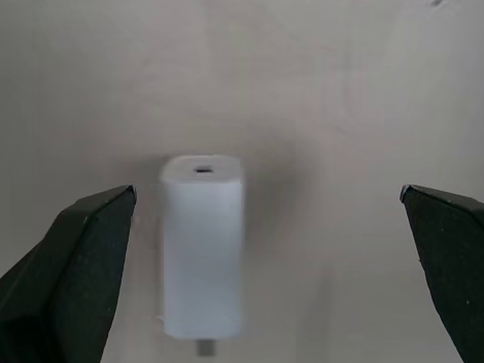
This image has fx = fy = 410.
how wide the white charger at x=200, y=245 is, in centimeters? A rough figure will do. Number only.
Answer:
2
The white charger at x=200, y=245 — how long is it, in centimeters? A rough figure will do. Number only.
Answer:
6
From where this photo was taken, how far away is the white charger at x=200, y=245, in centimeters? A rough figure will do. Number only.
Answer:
11
